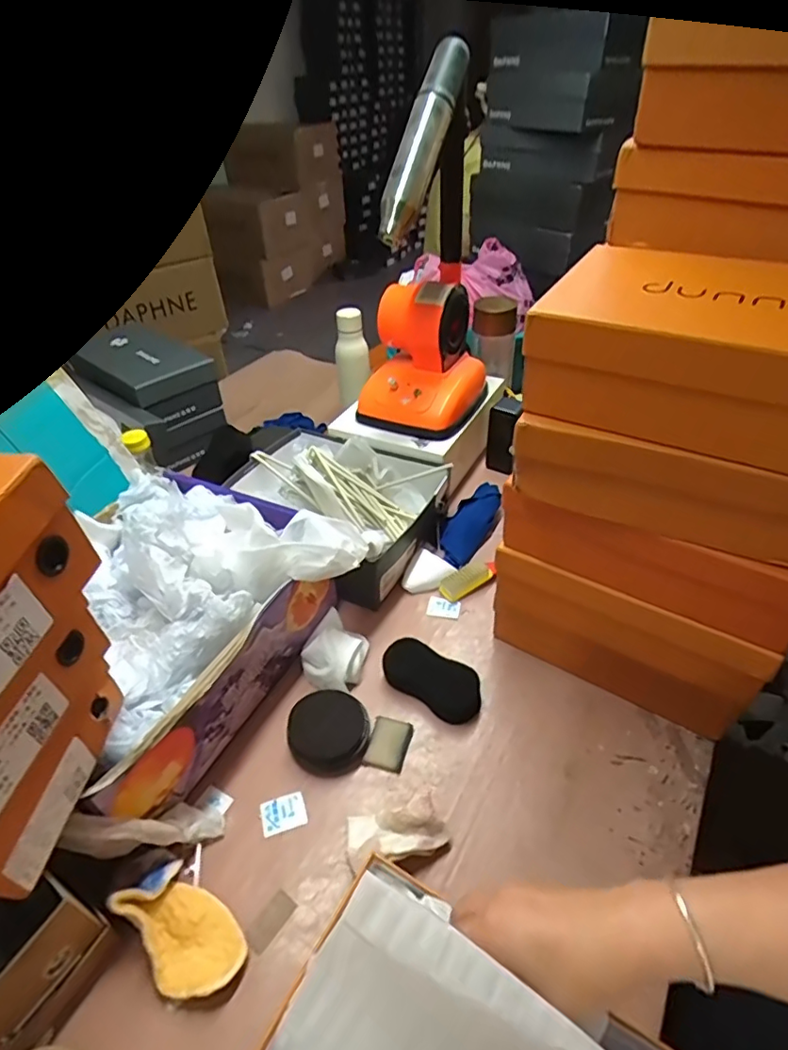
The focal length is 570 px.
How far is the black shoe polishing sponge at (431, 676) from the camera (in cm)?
69.6
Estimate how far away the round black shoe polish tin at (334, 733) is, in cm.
65.2
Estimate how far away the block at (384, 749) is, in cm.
65.4
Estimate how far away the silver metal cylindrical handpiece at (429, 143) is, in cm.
73.1
